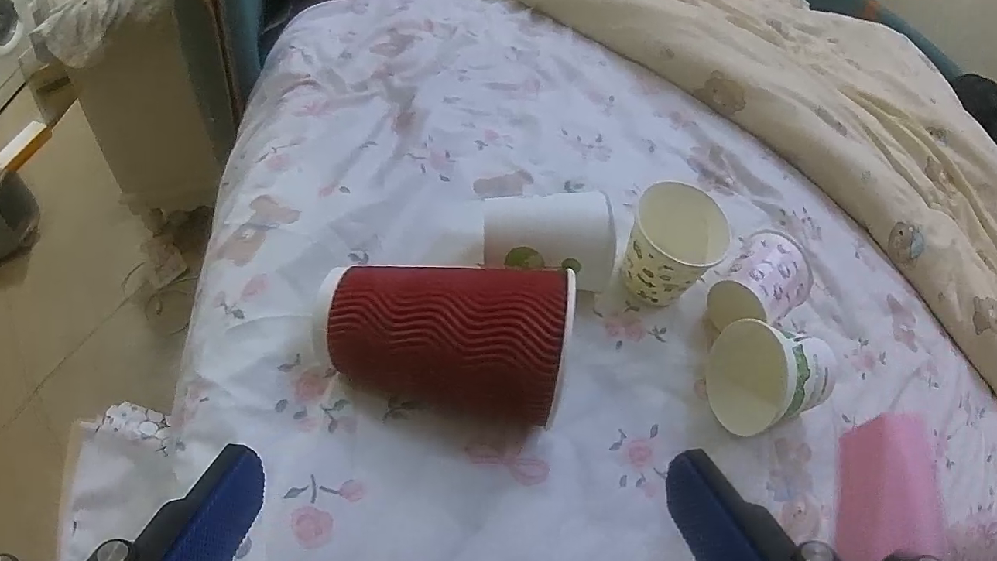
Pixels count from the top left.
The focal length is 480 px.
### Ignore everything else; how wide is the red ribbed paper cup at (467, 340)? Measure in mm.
69 mm

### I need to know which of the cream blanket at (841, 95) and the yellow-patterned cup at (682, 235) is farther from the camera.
the cream blanket

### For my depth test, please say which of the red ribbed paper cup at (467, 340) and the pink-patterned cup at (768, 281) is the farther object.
the pink-patterned cup

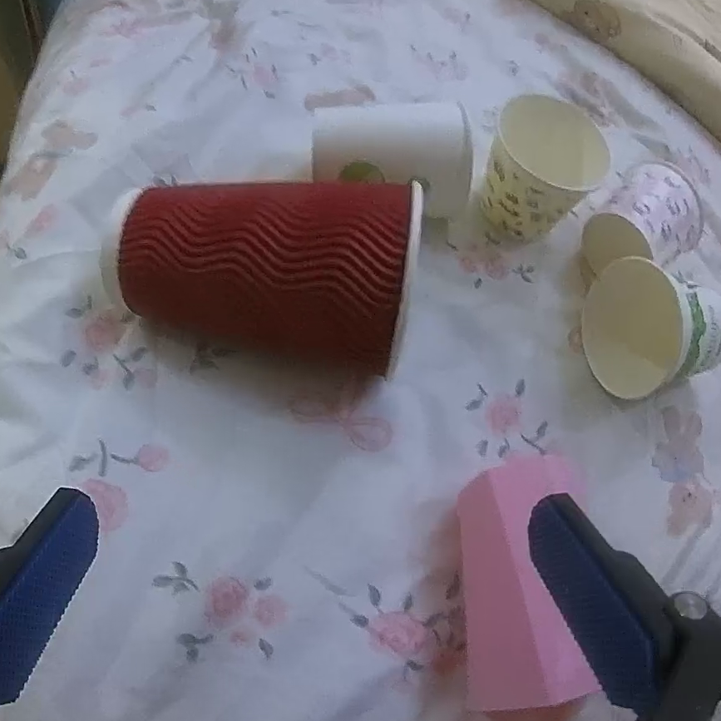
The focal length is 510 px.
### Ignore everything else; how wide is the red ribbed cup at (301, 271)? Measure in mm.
68 mm

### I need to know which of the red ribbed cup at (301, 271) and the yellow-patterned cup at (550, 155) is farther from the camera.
the yellow-patterned cup

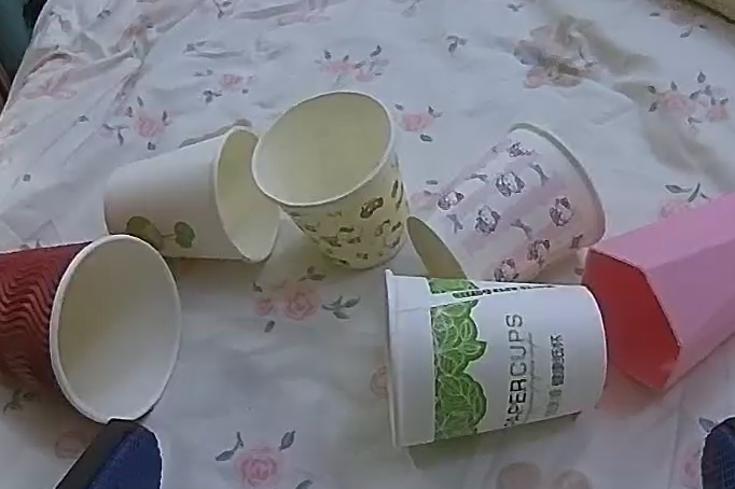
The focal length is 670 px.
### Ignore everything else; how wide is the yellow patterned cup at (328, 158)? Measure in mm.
62 mm

